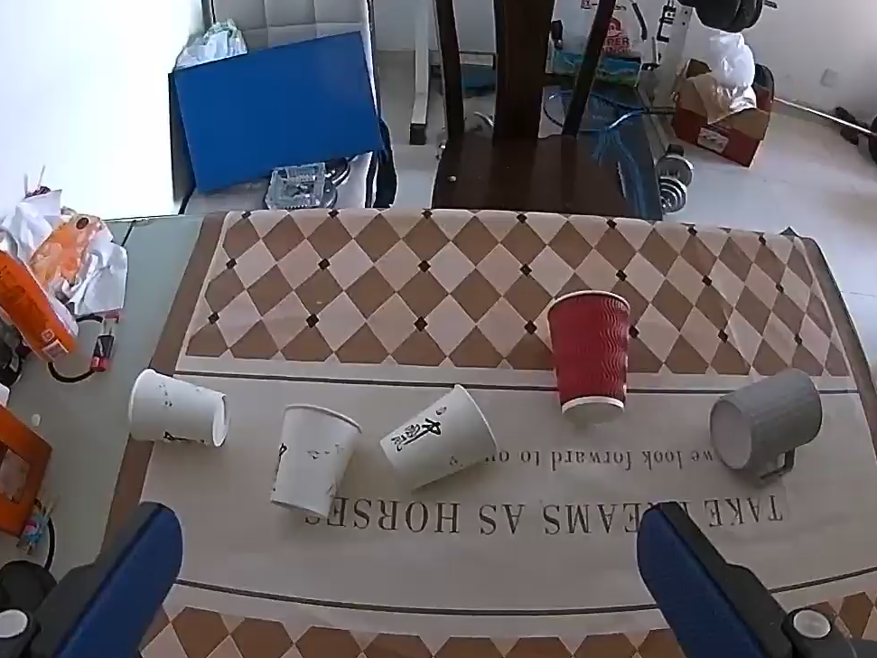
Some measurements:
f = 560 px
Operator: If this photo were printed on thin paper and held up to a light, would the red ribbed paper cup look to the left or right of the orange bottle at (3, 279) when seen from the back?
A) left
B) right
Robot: A
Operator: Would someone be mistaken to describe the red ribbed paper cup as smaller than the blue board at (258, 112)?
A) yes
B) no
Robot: B
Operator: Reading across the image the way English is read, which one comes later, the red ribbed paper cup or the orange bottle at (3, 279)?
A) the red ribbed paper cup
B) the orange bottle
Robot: A
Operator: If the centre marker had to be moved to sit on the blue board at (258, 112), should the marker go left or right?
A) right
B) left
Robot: B
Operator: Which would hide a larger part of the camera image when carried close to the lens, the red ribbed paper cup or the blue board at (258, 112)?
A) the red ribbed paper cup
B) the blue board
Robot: B
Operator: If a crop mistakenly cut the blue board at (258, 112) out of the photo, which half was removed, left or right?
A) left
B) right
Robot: A
